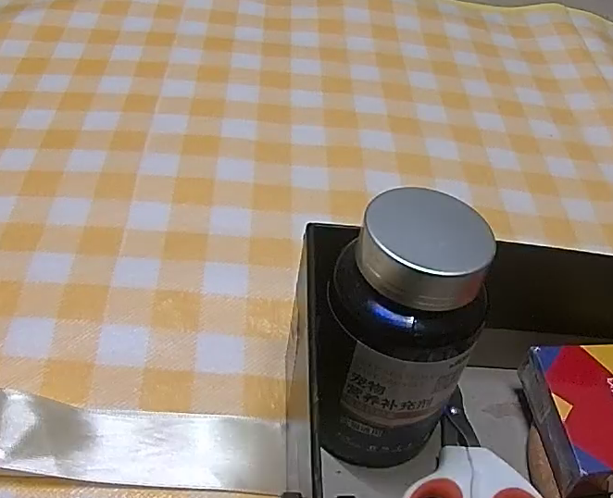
Please tell me the depth of the spot at pixel (5,17) as seen from the camera. Reply in plain English.
It's about 18.1 inches away.

what depth is the spot at pixel (164,381) at
Reply in plain English.
10.3 inches from the camera.

Is the spot at pixel (152,178) nearer to the point the photo was taken from than the spot at pixel (565,412)? True or false?
False

I'd like the distance from the camera to the spot at pixel (330,464). Reply in plain English.
Around 9.7 inches.

What's the depth of the spot at pixel (327,98) in this frame? Reply in plain English.
Somewhere near 16.9 inches.

What's the camera's distance to the spot at pixel (443,451)? Reply in plain English.
The depth is 9.7 inches.

